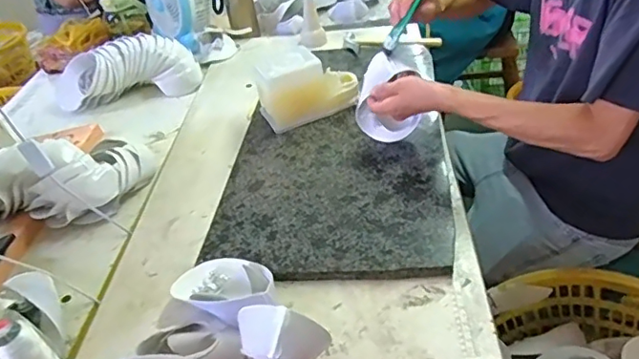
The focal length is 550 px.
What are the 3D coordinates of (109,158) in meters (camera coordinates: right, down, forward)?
(-0.389, -0.038, 1.027)

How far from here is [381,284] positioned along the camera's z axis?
76.7 centimetres

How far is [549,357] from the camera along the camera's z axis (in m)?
0.881

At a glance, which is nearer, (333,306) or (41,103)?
(333,306)

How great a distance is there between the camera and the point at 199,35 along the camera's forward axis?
153.4 centimetres

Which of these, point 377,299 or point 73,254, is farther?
point 73,254

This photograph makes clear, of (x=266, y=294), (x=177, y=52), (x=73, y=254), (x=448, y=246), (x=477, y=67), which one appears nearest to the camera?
(x=266, y=294)

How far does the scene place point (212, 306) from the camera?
72.8 cm

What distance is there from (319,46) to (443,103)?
678 mm

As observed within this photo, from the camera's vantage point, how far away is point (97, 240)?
0.965 m

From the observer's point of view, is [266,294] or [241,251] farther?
[241,251]

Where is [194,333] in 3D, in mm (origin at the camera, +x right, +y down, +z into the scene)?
(-158, 195, 701)

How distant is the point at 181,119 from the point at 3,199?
0.418 metres

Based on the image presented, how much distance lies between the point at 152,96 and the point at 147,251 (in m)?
0.611

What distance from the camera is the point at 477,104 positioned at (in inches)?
34.01

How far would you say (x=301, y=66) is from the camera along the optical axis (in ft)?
3.438

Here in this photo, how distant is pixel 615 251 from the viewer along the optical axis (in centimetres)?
101.7

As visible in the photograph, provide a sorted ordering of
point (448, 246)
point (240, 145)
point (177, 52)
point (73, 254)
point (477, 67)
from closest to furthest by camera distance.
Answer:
point (448, 246) → point (73, 254) → point (240, 145) → point (177, 52) → point (477, 67)

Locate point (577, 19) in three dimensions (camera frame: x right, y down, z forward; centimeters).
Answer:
(40.8, -25.3, 87.0)

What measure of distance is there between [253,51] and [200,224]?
0.724 meters

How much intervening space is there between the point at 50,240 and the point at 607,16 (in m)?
0.976

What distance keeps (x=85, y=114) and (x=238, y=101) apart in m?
0.417

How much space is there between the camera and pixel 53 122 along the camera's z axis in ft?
4.476
